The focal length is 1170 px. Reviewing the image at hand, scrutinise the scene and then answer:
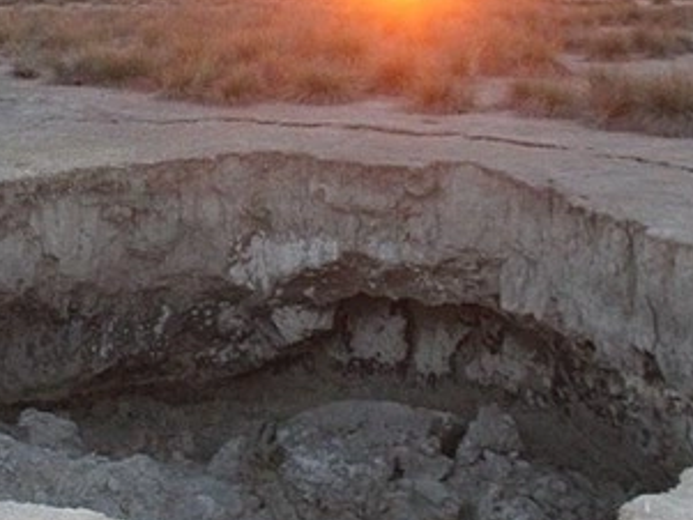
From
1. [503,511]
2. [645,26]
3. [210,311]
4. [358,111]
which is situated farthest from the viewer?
[645,26]

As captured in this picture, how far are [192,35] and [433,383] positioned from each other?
1059 centimetres

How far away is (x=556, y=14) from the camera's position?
27.0m

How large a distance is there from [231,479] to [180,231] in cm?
203

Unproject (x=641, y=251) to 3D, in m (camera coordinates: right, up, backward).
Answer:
(1.83, 0.06, -7.76)

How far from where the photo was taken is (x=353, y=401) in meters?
9.63

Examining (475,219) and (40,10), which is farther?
(40,10)

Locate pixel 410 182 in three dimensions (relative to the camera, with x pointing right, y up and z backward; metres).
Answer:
(0.48, 0.59, -9.08)

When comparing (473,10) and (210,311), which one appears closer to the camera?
(210,311)

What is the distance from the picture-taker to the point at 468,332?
938cm

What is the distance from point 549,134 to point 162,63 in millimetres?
5839

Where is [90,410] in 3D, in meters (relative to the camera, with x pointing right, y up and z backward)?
(-2.12, -1.27, -9.61)

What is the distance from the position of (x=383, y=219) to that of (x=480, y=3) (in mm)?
25929

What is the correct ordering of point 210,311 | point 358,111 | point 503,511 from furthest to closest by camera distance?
point 358,111
point 210,311
point 503,511

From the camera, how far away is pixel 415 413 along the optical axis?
30.7 ft

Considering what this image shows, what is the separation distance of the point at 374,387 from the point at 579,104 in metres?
4.26

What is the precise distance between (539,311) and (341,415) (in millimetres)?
1821

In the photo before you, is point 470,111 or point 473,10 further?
point 473,10

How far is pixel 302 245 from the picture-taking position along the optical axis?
9215mm

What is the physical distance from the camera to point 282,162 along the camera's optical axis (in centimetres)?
936

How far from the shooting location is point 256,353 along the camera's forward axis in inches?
379

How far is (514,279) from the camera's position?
28.7 feet

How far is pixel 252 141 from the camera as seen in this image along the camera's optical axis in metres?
9.92
